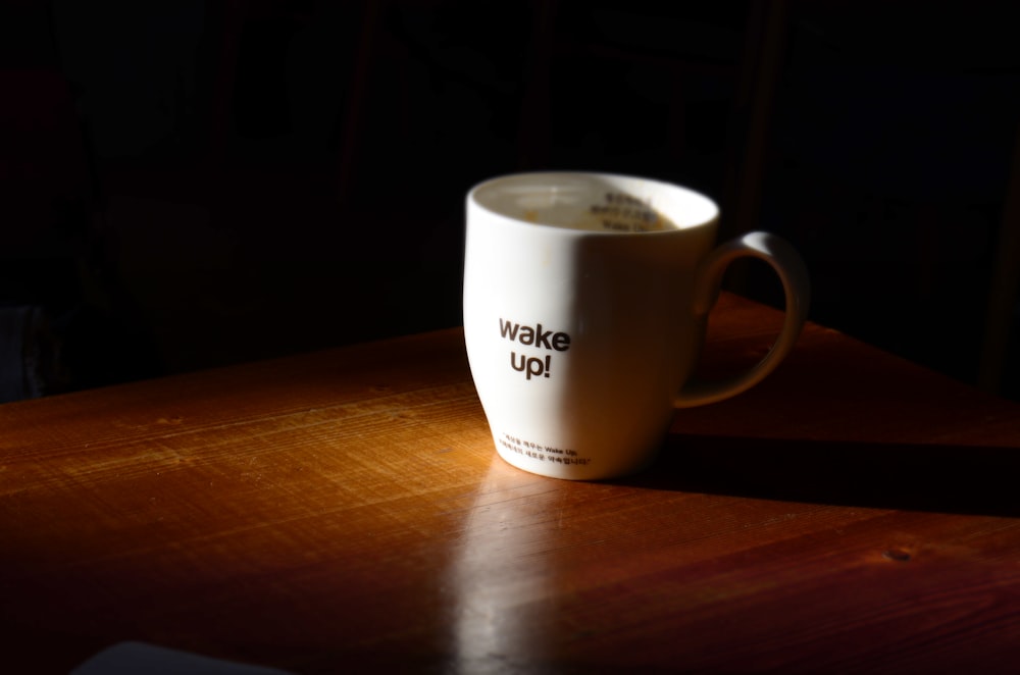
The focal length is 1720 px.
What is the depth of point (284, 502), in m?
0.603
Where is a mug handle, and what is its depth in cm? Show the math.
Pixel: (710, 296)
Opposite edges: (714, 402), (777, 237)
Apparent size = sqrt((777 - 714)**2 + (402 - 237)**2) = 177 px
True size ~ 6.2 cm
Distance from the camera = focal length * true size / apparent size = 1720 * 6.2 / 177 = 60.2 cm
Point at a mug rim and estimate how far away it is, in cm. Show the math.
Pixel: (598, 175)
Opposite edges: (467, 194), (718, 208)
Apparent size = sqrt((718 - 467)**2 + (208 - 194)**2) = 251 px
True size ~ 9.2 cm
Distance from the camera = focal length * true size / apparent size = 1720 * 9.2 / 251 = 63.0 cm
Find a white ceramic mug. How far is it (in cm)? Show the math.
Pixel: (599, 313)
Opposite edges: (489, 423), (712, 203)
Apparent size = sqrt((712 - 489)**2 + (423 - 203)**2) = 313 px
True size ~ 11.1 cm
Distance from the camera = focal length * true size / apparent size = 1720 * 11.1 / 313 = 61.0 cm
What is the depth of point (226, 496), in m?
0.606
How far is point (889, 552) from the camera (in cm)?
58.7
